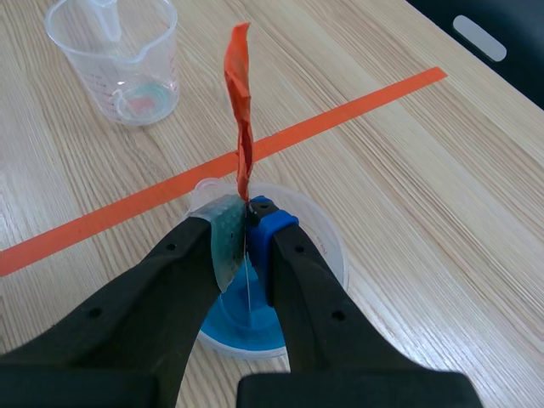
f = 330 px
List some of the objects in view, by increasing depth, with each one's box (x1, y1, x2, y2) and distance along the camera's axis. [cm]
clear plastic cup: [184, 178, 348, 360]; 22.1 cm
orange tape strip: [0, 67, 446, 276]; 24.7 cm
clear measuring cup: [45, 0, 179, 125]; 26.7 cm

